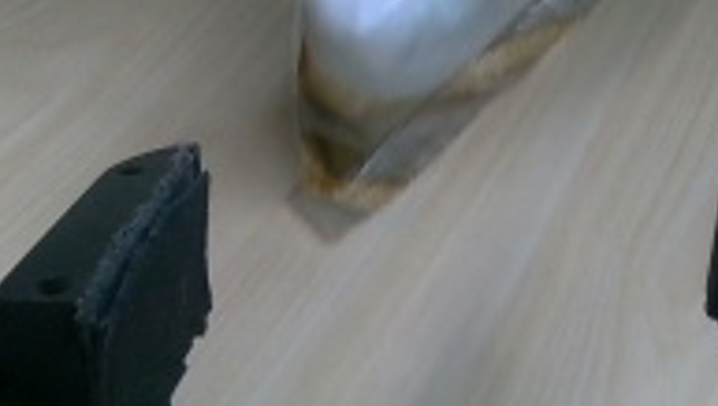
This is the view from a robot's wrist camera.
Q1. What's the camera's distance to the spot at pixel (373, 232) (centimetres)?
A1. The z-distance from the camera to the spot at pixel (373, 232) is 19 cm.

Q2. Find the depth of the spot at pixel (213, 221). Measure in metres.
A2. The camera is separated from the spot at pixel (213, 221) by 0.19 m.

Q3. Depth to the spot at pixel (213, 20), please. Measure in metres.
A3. The spot at pixel (213, 20) sits 0.23 m from the camera.

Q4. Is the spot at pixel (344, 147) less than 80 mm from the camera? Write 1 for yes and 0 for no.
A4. 0

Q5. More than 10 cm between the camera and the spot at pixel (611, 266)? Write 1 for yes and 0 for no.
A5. 1

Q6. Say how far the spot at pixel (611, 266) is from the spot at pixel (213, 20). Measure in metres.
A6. The real-world distance between the spot at pixel (611, 266) and the spot at pixel (213, 20) is approximately 0.13 m.

